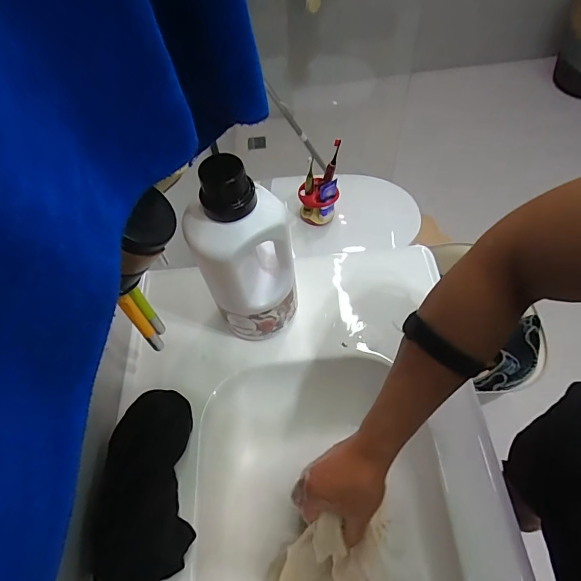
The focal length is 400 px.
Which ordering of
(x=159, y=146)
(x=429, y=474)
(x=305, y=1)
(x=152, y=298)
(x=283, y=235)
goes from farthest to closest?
(x=305, y=1) → (x=152, y=298) → (x=429, y=474) → (x=283, y=235) → (x=159, y=146)

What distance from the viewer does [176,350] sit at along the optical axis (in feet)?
1.95

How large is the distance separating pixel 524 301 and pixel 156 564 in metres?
0.48

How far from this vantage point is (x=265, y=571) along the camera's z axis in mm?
544

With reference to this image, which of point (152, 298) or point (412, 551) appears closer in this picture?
point (412, 551)

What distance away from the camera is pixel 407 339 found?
1.375ft

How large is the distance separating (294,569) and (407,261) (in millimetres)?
481

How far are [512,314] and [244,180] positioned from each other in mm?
302

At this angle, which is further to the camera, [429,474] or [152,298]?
[152,298]

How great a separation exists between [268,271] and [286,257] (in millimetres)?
57

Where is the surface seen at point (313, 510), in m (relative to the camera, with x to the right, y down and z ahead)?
(0.026, 0.246, 0.451)

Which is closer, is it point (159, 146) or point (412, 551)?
point (159, 146)

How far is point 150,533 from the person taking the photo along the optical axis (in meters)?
0.47

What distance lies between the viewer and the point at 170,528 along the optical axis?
477 millimetres

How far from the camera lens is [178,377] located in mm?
585

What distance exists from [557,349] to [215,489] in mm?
807

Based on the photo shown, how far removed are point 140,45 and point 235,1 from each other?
0.360 ft

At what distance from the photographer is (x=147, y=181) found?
0.28 meters

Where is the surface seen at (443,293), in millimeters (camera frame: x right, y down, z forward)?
(157, 3, 415)

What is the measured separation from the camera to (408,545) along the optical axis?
53.5 centimetres

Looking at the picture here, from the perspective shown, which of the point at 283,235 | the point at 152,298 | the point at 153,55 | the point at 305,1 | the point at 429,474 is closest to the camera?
the point at 153,55

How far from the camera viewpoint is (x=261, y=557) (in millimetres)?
550

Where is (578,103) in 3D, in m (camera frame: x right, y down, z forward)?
(1.509, -0.982, 2.108)
